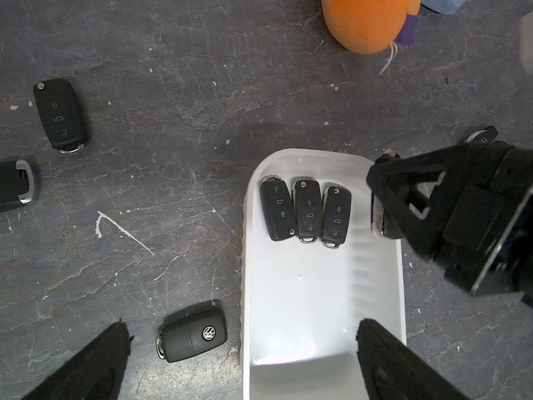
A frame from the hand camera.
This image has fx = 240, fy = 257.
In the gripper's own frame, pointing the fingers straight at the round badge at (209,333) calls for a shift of 33mm left and 127mm down.
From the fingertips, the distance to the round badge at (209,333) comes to 162mm.
